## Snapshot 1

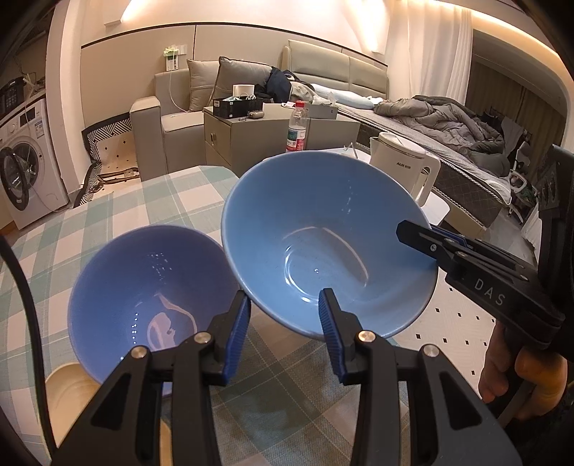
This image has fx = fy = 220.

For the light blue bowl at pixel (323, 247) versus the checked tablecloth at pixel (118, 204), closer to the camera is the light blue bowl.
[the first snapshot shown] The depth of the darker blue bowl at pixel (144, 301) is 198 mm.
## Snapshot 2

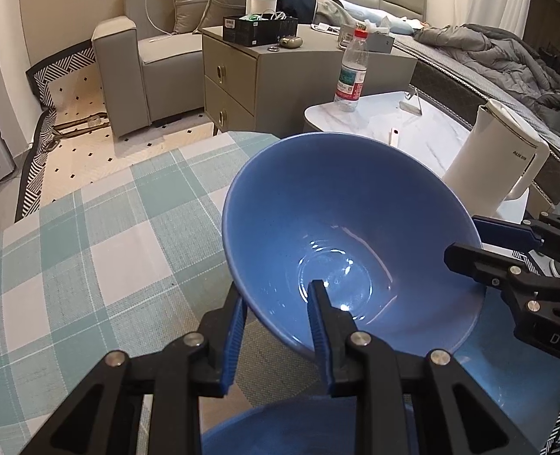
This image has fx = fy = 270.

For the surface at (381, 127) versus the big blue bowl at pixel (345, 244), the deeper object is the surface at (381, 127).
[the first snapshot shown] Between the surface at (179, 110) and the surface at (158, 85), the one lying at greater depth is the surface at (179, 110).
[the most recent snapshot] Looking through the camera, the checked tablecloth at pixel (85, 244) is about 233 mm away.
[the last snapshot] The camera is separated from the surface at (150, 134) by 1070 mm.
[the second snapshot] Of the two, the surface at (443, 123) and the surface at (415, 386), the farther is the surface at (443, 123).
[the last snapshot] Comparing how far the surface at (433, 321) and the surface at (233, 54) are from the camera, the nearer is the surface at (433, 321).
